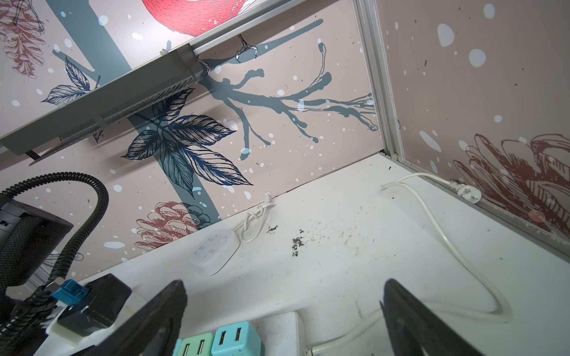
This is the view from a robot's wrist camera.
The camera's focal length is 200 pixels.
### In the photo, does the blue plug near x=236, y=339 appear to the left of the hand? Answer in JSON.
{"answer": true}

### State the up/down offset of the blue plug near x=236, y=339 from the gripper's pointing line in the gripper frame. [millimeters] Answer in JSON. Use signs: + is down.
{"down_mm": 142}

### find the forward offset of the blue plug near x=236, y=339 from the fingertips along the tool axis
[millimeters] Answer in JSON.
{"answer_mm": 49}

